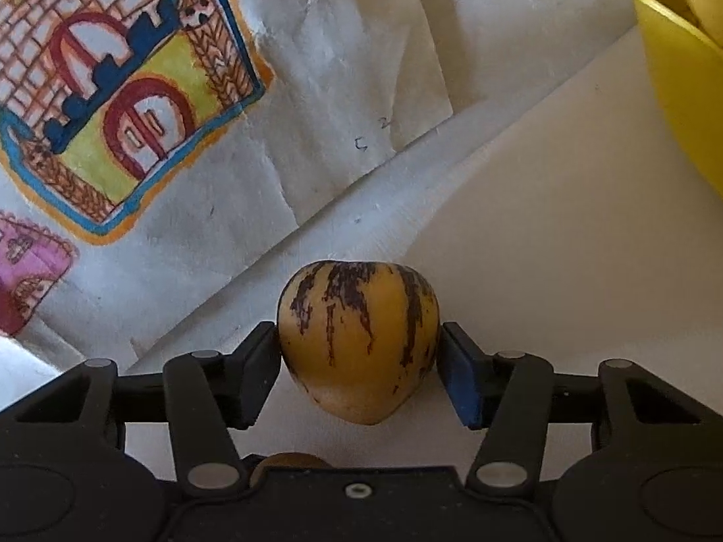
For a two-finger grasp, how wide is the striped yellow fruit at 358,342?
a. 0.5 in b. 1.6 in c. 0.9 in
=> b
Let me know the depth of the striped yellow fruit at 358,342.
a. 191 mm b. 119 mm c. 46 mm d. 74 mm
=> b
